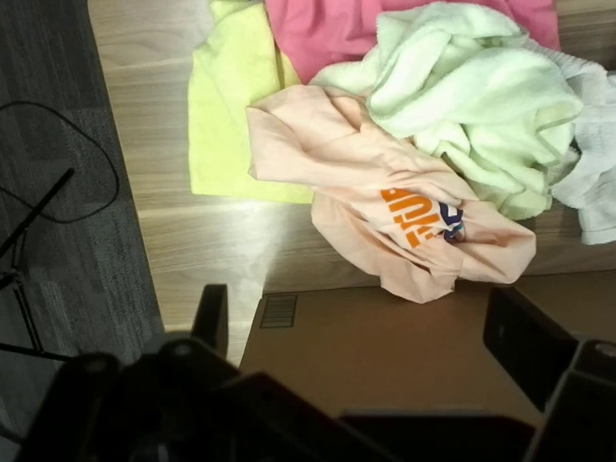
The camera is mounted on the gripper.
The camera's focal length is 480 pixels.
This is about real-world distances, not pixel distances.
1. Distance between point (x=25, y=256) and point (x=31, y=294) please
approximately 133 mm
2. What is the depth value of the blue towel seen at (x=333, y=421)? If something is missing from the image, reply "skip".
skip
3. Please report the distance between the lens and the paler yellow towel seen at (x=483, y=94). If something is missing from the image, reply "skip".
approximately 449 mm
